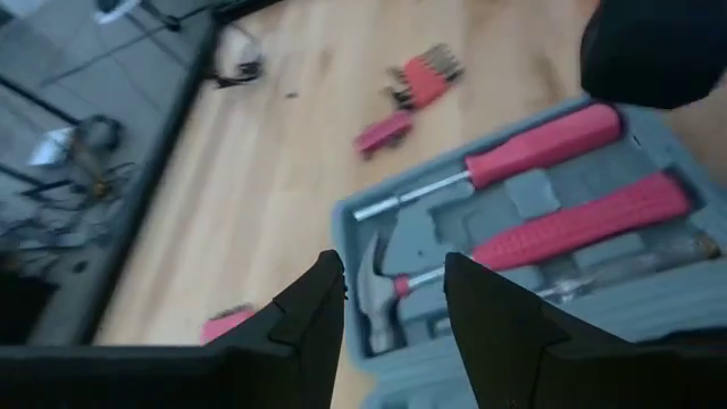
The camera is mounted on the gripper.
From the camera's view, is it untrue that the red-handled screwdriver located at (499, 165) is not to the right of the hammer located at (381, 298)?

yes

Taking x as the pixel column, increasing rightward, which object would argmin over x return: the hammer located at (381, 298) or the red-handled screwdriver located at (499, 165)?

the hammer

